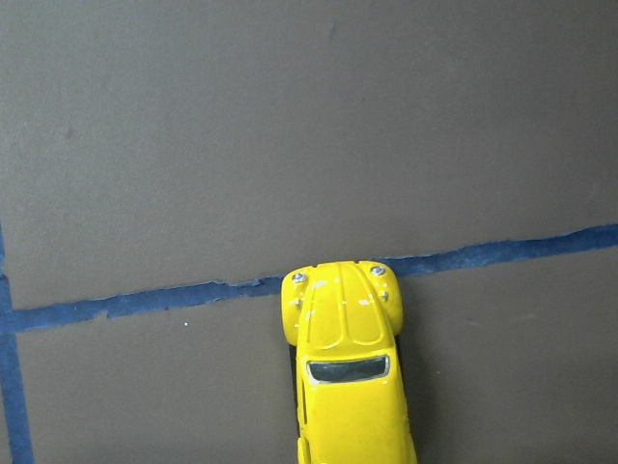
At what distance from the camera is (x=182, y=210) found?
197 millimetres

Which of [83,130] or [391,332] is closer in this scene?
[391,332]

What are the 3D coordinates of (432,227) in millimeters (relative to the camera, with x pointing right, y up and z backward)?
(53, 3, -194)

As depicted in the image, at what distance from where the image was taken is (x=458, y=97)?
0.640 ft

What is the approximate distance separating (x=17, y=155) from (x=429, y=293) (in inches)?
7.53

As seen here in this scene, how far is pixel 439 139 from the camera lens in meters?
0.20

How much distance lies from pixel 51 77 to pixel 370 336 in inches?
7.01

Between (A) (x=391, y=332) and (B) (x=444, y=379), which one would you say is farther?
(B) (x=444, y=379)

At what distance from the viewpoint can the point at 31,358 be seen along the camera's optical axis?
0.645ft

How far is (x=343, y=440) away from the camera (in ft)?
0.50

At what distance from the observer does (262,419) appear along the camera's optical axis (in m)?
0.19

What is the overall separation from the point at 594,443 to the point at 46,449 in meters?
0.24

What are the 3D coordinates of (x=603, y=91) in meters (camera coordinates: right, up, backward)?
(0.127, 0.062, -0.193)

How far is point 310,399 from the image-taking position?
0.16m

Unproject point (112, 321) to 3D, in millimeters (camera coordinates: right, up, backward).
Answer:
(-86, -38, -196)

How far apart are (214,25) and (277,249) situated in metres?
0.10

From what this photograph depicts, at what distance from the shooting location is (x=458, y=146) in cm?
19.4

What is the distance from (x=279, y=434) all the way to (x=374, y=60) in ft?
0.55

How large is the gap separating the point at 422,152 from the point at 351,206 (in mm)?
39

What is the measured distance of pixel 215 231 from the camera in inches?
7.72
